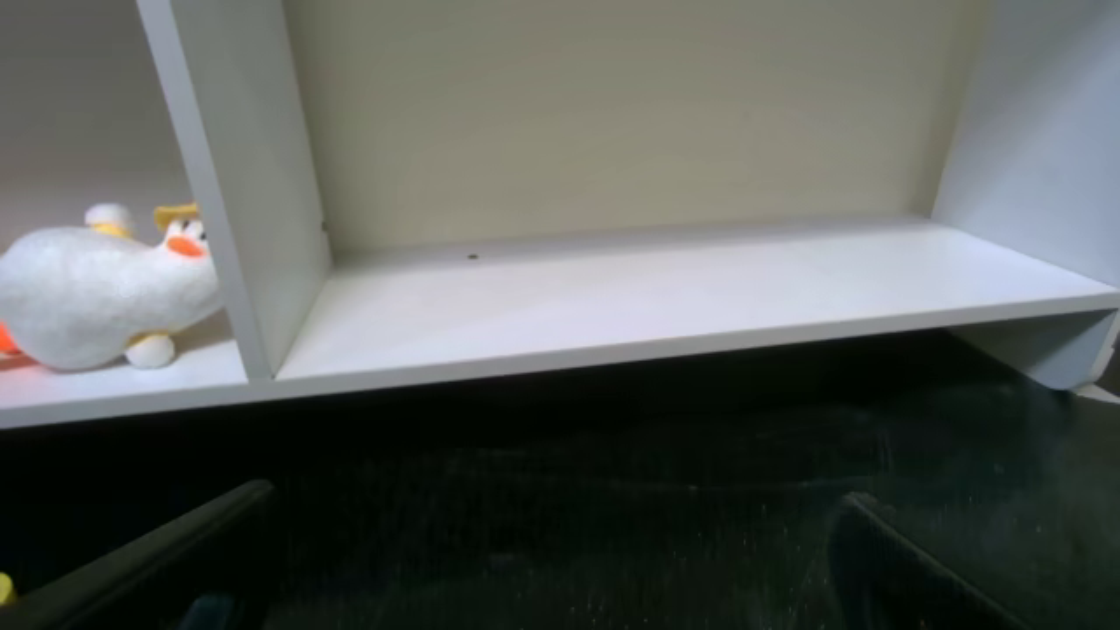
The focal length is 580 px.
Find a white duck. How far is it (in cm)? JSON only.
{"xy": [97, 300], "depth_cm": 28.4}
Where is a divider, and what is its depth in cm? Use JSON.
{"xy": [230, 175], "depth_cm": 26.7}
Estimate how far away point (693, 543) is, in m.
0.31
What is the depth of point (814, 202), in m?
0.52
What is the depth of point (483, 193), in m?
0.46
